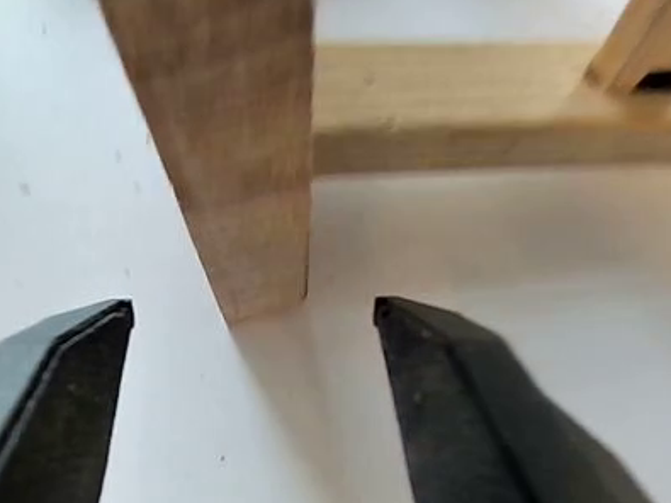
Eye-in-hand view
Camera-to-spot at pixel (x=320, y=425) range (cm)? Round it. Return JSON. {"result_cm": 12}
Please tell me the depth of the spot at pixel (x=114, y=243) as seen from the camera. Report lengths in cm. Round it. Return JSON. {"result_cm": 14}
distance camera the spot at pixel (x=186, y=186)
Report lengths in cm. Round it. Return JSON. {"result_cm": 8}
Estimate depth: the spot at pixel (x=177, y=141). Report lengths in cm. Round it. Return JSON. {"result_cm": 7}
